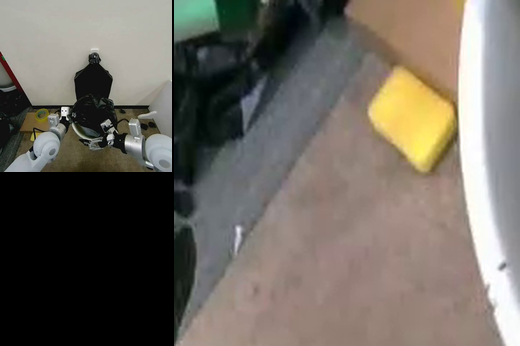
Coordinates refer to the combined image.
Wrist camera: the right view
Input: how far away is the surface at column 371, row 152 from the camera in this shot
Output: Approximately 72.6 cm
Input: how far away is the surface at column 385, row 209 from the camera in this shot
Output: Approximately 68.4 cm
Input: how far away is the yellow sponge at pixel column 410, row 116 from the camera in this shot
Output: Approximately 67.6 cm
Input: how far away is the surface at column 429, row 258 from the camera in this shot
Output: Approximately 63.1 cm
